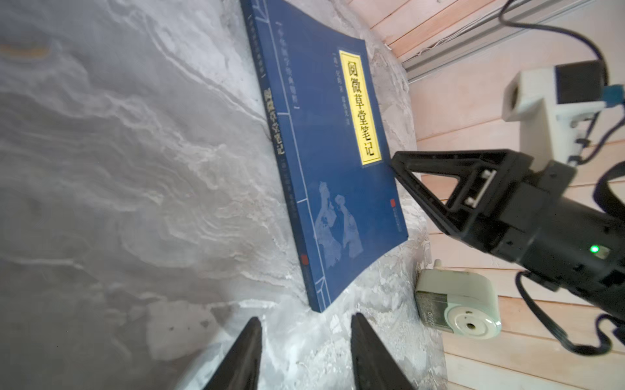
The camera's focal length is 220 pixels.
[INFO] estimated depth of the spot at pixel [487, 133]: 38.2 cm
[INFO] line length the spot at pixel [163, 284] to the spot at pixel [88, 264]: 2.3 cm
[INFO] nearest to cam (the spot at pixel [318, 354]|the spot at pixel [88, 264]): the spot at pixel [88, 264]
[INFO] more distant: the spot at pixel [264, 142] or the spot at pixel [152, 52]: the spot at pixel [264, 142]
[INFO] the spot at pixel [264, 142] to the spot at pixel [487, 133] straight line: 43.3 cm
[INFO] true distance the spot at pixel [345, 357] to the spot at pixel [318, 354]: 3.6 cm
